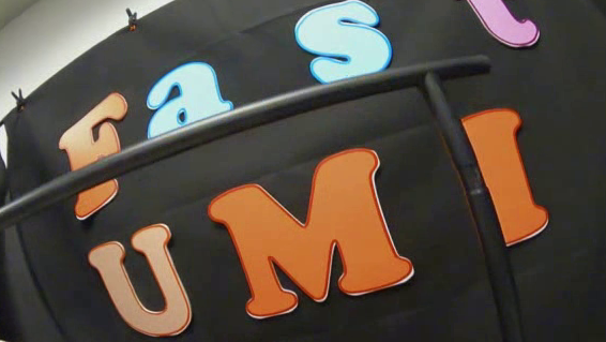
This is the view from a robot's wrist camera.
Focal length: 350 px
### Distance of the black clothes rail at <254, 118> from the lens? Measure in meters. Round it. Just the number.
0.23

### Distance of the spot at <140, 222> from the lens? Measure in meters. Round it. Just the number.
0.77

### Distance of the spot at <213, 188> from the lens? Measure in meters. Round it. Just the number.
0.74

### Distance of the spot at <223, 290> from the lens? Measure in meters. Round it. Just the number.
0.70

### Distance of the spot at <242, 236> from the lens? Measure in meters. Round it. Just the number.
0.69

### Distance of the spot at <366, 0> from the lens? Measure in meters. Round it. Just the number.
0.78

